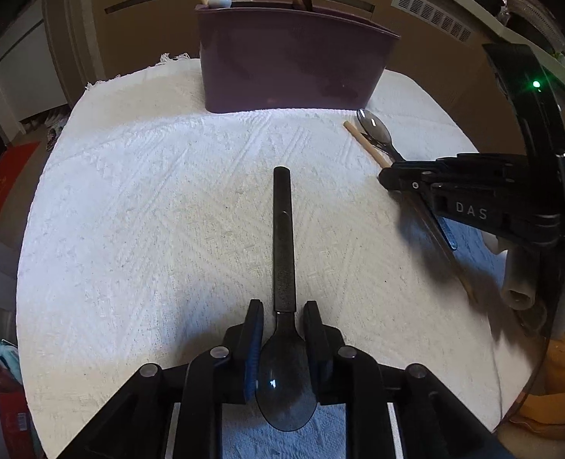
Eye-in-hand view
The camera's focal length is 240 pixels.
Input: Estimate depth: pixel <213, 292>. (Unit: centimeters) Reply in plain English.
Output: Pixel <213, 292> lies at roughly 12.6 cm from the camera.
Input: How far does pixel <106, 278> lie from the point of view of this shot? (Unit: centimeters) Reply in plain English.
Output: Relative to the camera, pixel <106, 278> sits at a depth of 11.7 cm.
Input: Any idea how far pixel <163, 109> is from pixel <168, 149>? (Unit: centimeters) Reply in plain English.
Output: Going straight from pixel <163, 109> to pixel <168, 149> covers 6.9 cm.
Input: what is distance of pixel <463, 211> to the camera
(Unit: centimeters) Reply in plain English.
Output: The distance from the camera to pixel <463, 211> is 10.0 cm.
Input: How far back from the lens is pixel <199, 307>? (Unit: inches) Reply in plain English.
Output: Pixel <199, 307> sits 4.7 in from the camera.
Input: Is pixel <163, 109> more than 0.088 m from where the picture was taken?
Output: Yes
